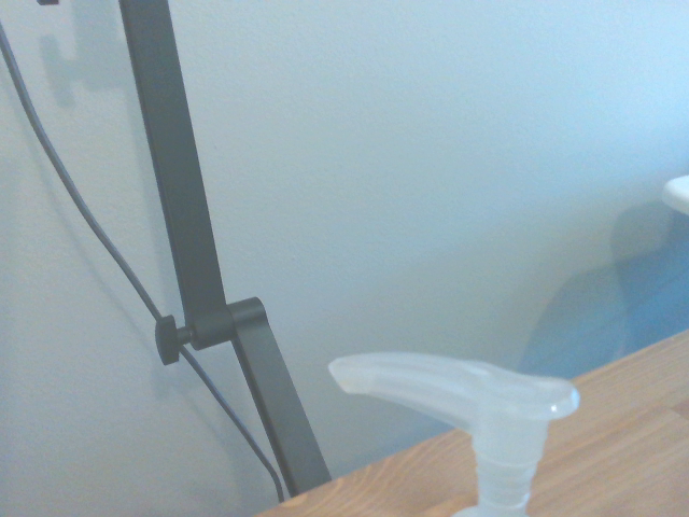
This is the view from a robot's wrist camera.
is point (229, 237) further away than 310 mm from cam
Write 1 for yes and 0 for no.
1
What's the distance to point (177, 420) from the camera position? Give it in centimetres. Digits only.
70.5
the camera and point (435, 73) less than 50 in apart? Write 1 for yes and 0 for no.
1
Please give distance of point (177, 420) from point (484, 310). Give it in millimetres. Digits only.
418
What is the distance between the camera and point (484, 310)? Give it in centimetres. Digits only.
87.1
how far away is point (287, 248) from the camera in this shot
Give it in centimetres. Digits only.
67.9
